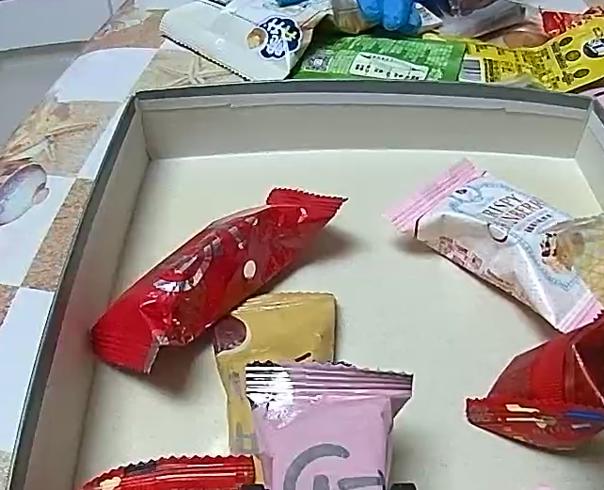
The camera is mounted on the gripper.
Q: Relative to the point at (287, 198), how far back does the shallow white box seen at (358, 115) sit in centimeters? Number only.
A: 3.7
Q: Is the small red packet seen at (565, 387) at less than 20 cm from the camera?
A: Yes
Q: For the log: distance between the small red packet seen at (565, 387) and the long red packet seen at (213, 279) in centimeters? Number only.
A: 10.8
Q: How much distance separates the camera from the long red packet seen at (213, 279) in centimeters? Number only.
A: 17.6
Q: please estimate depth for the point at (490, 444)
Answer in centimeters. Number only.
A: 15.4
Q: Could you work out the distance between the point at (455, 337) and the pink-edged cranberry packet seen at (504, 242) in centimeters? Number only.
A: 3.6
